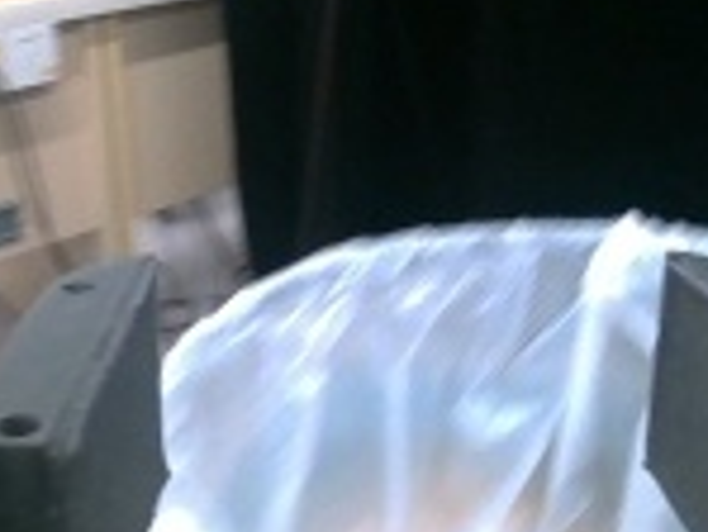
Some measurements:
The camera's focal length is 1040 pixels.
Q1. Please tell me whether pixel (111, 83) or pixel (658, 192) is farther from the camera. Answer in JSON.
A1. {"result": "pixel (111, 83)"}

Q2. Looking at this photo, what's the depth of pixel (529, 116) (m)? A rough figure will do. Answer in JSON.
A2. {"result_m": 1.4}

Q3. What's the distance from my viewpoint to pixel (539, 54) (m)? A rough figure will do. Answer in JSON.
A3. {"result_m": 1.4}

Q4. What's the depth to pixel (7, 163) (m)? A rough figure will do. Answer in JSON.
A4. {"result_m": 1.5}

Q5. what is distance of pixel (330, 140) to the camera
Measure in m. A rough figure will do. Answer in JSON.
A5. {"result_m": 1.5}

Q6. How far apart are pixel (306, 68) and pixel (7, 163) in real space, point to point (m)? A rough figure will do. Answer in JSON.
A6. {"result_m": 0.5}

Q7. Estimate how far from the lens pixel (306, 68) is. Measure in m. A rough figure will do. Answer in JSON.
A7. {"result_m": 1.4}

